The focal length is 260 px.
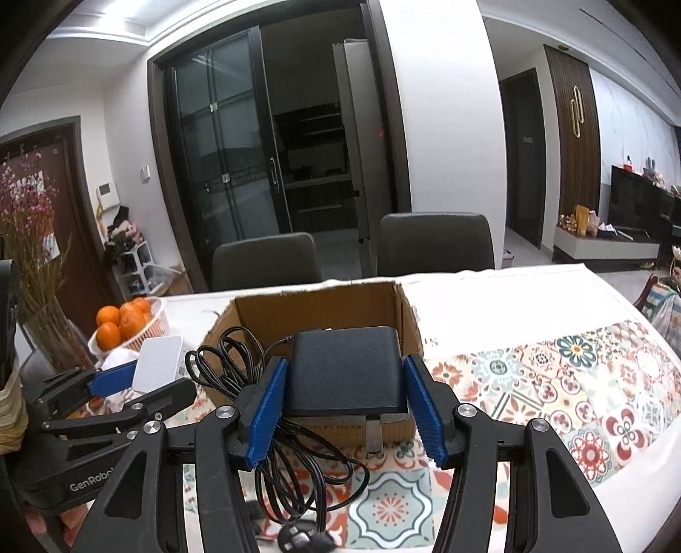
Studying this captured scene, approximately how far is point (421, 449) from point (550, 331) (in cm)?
34.6

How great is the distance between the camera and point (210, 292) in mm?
1831

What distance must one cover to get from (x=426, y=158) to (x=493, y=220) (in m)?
0.542

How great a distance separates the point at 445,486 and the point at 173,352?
0.296 meters

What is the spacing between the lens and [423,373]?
97 millimetres

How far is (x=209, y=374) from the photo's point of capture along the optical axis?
114 millimetres

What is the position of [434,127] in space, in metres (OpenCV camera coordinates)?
(0.466, -0.857, 1.107)

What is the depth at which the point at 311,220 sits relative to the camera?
334.6 cm

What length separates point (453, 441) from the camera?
0.066 meters

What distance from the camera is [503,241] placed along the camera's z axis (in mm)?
1386

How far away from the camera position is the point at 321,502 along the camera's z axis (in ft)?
0.304

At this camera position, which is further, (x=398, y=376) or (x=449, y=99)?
(x=449, y=99)

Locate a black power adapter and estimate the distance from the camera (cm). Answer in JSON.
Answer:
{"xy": [345, 374], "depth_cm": 10.5}

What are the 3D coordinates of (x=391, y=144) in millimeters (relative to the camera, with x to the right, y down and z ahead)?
(255, -801, 1240)

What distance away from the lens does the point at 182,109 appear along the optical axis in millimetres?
1164

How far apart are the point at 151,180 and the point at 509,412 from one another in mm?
2091

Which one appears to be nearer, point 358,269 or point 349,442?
point 349,442

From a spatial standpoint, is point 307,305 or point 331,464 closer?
point 331,464
